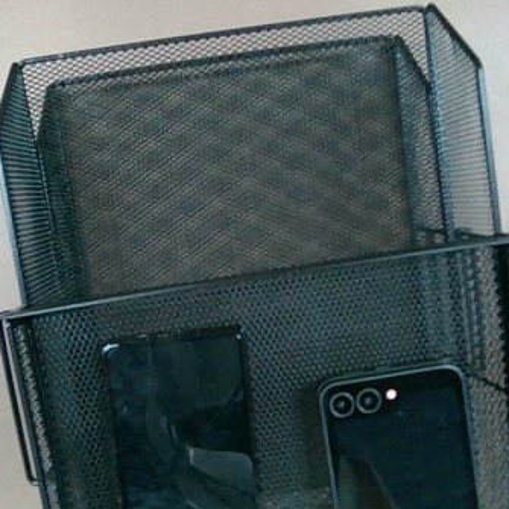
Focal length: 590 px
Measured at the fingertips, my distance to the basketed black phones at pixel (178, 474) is 14.0 centimeters.
